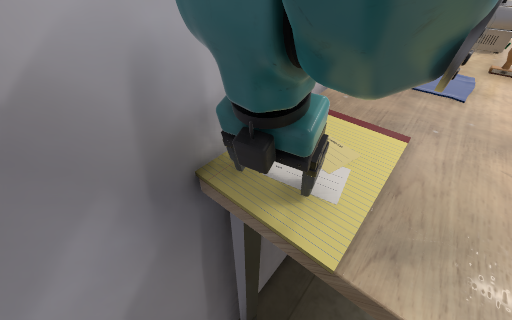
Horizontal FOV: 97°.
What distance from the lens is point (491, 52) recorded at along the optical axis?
0.840 meters

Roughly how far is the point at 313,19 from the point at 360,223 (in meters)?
0.239

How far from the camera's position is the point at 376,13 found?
6.0 cm

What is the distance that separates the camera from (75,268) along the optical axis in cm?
23.8

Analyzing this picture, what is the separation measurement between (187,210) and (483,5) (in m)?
0.347

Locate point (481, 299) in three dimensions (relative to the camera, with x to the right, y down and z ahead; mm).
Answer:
(205, 127, 207)

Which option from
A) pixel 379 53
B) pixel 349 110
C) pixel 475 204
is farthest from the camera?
pixel 349 110

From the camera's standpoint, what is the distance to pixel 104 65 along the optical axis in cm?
18.2

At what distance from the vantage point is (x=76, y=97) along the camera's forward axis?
176 mm

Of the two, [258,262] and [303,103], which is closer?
[303,103]

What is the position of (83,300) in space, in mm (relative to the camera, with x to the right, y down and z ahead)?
(-200, 163, 264)

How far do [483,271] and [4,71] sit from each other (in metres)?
0.425

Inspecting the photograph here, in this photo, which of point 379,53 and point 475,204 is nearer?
point 379,53

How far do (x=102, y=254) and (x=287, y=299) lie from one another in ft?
2.835

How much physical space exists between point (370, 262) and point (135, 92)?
28.2cm

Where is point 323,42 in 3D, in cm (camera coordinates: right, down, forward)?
(2.5, -4.3, 8.3)

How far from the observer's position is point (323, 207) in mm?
274

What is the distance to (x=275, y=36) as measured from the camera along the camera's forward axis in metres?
0.106

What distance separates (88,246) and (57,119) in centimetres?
14.1

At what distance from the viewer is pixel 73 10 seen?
154 millimetres

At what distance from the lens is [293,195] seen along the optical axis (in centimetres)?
28.7

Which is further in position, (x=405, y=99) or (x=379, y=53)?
(x=405, y=99)

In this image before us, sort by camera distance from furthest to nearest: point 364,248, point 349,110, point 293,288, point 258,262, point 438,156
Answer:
point 293,288, point 258,262, point 349,110, point 438,156, point 364,248
